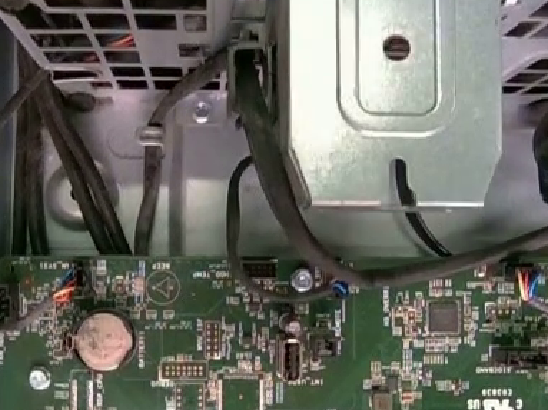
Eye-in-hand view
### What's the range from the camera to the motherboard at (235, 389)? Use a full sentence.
The image puts the motherboard at (235, 389) at a depth of 19.9 centimeters.

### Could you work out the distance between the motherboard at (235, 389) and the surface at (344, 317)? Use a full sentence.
A string stretched from the motherboard at (235, 389) to the surface at (344, 317) would measure 4.7 centimeters.

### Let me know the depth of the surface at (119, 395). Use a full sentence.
The image puts the surface at (119, 395) at a depth of 19.4 centimeters.

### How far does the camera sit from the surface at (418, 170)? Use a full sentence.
Measured from the camera, the surface at (418, 170) is 13.0 centimeters away.

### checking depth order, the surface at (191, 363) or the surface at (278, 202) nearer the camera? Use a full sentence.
Between the surface at (278, 202) and the surface at (191, 363), the nearer to the camera turns out to be the surface at (278, 202).

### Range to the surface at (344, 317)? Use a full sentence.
The surface at (344, 317) appears at a camera distance of 20.7 centimeters.

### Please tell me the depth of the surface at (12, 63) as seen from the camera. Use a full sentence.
From where the picture was taken, the surface at (12, 63) is about 20.1 centimeters away.

